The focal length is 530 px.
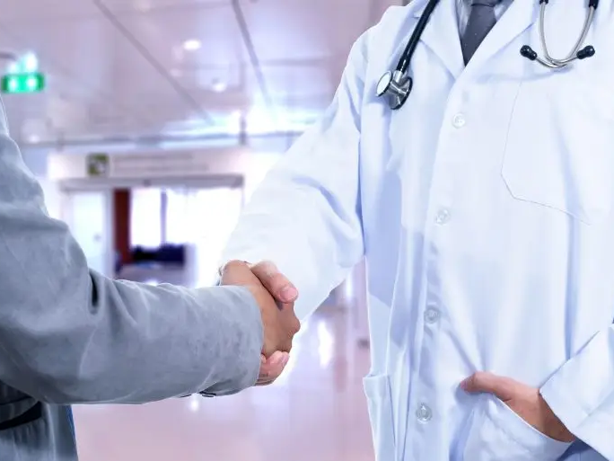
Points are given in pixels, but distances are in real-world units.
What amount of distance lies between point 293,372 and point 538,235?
11.4ft

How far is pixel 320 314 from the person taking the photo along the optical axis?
733 centimetres

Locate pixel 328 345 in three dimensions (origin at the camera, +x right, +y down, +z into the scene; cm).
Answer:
(20, 111, 516)

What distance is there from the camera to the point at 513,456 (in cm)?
73

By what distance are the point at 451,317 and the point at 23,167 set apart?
607mm

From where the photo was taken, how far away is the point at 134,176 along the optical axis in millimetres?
7293

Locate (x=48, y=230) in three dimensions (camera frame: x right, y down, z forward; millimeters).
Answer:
(-214, 0, 442)

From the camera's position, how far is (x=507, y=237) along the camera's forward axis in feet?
2.57

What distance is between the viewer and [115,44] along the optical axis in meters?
3.86

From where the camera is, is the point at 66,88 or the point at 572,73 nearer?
the point at 572,73

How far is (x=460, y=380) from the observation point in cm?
80

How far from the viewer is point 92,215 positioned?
990 cm

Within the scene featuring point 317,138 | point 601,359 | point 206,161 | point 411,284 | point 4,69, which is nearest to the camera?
point 601,359

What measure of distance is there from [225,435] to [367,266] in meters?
2.04

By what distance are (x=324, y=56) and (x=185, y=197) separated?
29.7 feet

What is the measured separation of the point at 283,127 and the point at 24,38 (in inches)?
161

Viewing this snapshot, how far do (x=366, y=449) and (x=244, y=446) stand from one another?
594mm

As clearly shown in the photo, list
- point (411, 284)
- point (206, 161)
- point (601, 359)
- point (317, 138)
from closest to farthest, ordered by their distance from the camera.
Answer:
point (601, 359)
point (411, 284)
point (317, 138)
point (206, 161)

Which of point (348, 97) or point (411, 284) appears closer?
point (411, 284)

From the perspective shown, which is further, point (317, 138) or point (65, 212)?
point (65, 212)

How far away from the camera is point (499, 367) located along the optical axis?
79 cm

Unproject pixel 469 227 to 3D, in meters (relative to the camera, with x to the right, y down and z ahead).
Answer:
(0.24, 0.00, 0.81)

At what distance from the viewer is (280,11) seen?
10.7ft
